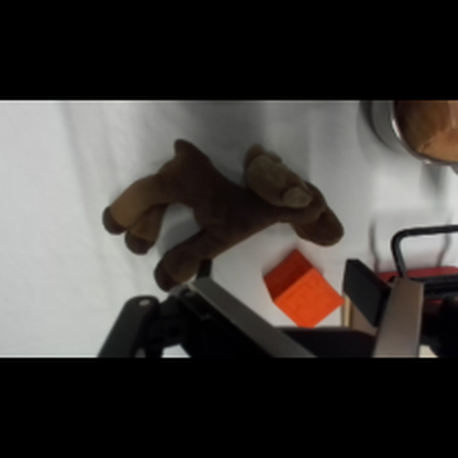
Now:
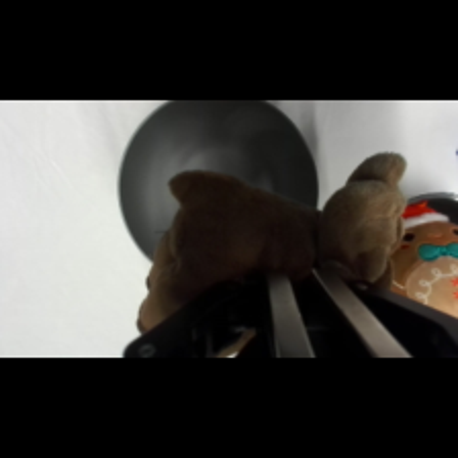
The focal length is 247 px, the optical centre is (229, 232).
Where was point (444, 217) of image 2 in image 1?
out of view
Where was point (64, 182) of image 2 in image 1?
out of view
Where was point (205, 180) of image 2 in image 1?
moved
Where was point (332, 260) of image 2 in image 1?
moved
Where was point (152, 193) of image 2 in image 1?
out of view
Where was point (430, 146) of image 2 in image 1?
out of view
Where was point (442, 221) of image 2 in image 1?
out of view
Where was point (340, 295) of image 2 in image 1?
on the gripper
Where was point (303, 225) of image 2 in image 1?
moved
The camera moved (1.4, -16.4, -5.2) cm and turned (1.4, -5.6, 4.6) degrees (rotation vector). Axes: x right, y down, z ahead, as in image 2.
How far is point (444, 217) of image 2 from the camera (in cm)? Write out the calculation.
Same point in image 1: out of view, so can't triangulate
Estimated depth ≈ 23.8 cm
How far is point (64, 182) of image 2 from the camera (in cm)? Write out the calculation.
Same point in image 1: out of view, so can't triangulate
Estimated depth ≈ 27.2 cm
